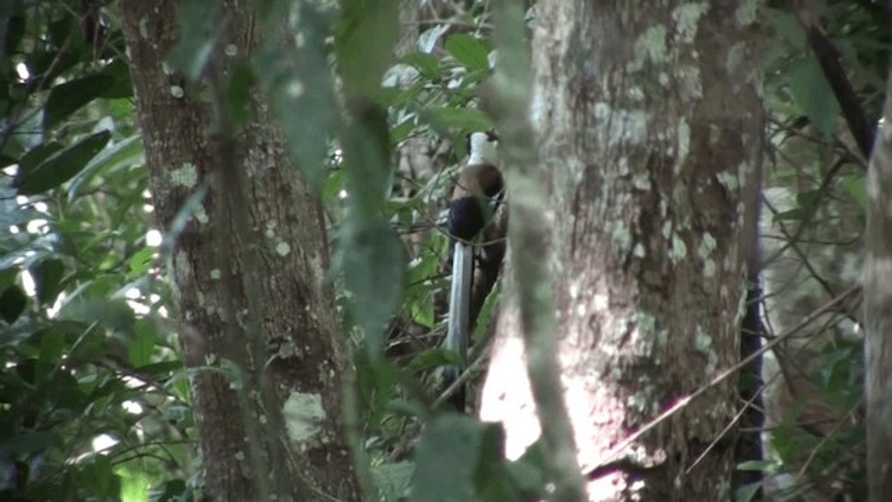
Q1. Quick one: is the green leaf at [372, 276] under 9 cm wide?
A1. yes

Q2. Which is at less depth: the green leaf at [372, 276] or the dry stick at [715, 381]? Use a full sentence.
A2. In this photo, of the green leaf at [372, 276] and the dry stick at [715, 381], the one closer to the camera is the green leaf.

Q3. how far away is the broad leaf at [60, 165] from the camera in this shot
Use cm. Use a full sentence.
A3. The z-distance from the camera to the broad leaf at [60, 165] is 320.4 cm.

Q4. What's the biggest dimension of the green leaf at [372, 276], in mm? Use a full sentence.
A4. Measured end to end, the green leaf at [372, 276] is approximately 125 mm.

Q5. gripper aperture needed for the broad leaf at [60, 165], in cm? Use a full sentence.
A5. The real width of the broad leaf at [60, 165] is roughly 4.8 cm.

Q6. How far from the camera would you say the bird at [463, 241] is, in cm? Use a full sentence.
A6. Seen from the camera, the bird at [463, 241] lies at a depth of 349.1 cm.

